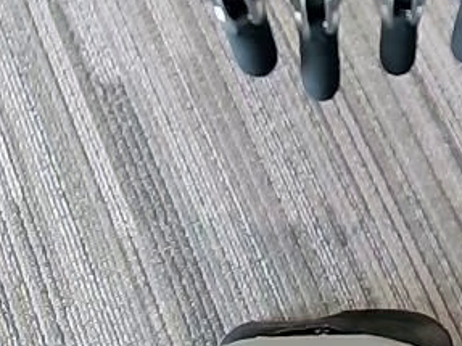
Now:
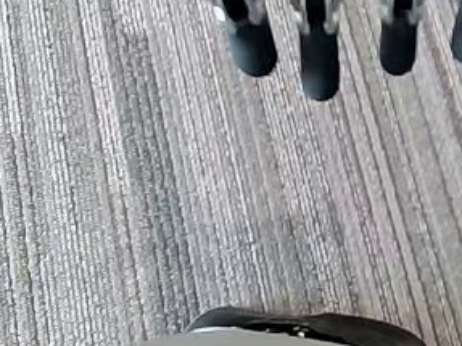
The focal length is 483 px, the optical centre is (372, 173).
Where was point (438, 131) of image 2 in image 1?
[416, 118]
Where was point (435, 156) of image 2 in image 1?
[417, 143]
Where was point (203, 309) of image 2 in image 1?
[228, 329]
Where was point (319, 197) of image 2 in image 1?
[316, 203]
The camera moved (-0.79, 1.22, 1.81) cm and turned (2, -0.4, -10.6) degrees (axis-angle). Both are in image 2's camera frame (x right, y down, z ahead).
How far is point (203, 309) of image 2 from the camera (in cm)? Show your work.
In image 1: (228, 329)
Lens distortion: small
With the camera's turn undone = (228, 329) rotated by (-2, 0.4, 10.6) degrees = (202, 318)
Shift in y = 318 - 309 = 9 px, too small to triangulate
Estimated depth: about 37.1 cm
